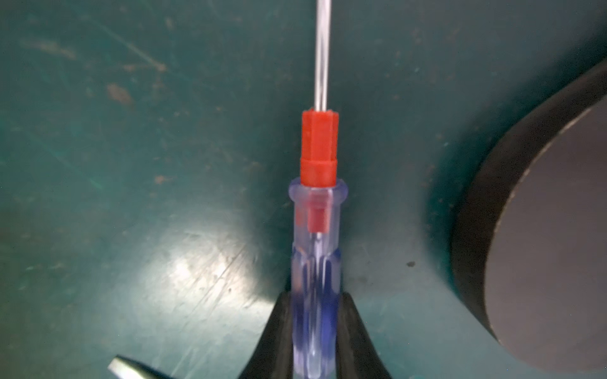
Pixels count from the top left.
For this image, determine the depth of point <410, 230>. Reply in plain English.
Answer:
10.1cm or so.
For this image, determine the depth of point <96, 163>. Reply in plain English.
Answer:
8.1cm or so.
For this image, determine the depth of the screwdriver at <316, 236>. Reply in plain English.
Answer:
7.5cm or so.
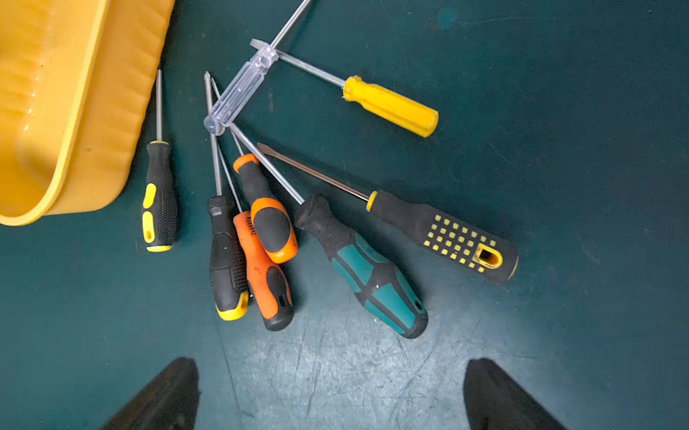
For this image, determine the depth of point <402, 171>. Reply in plain English.
Answer:
23.2cm or so.
For this image, determine the depth of point <379, 170>. Reply in plain English.
Answer:
23.5cm or so.
For this image, determine the depth of the teal-handled screwdriver at <371, 267>. Reply in plain English.
Answer:
20.6cm or so.
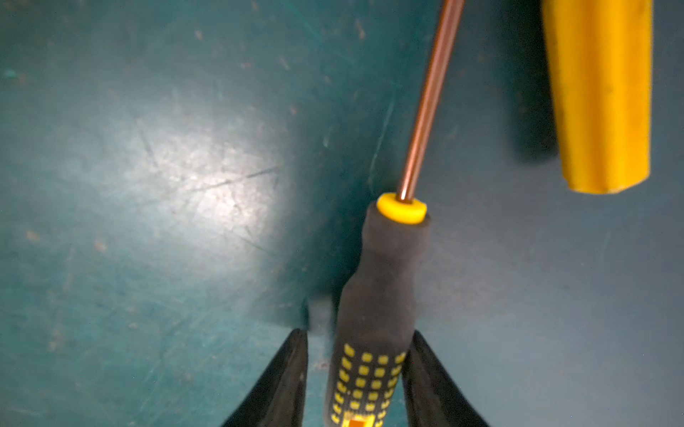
For this image, determine the depth of the screwdriver at <384, 277>. Reply in plain English.
Answer:
7.5cm or so.
For this image, determine the depth of point <200, 305>. Reply in plain English.
Answer:
9.5cm or so.
For this image, determine the depth of point <454, 88>. Reply in plain English.
Answer:
7.2cm or so.
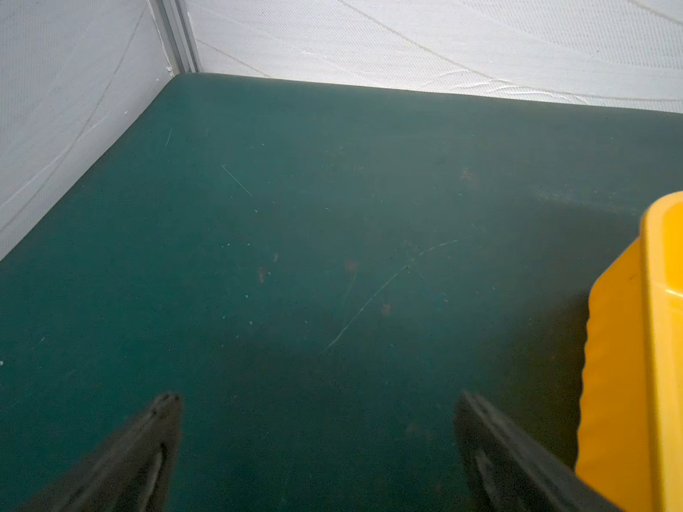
For this image, determine the depth of the bare table at <313, 244>. Reply in plain English.
Answer:
21.2cm or so.
For this image, determine the depth of point <119, 423>. Reply in plain English.
Answer:
13.7cm or so.
For this image, determine the depth of point <451, 370>. Reply in plain English.
Answer:
16.5cm or so.
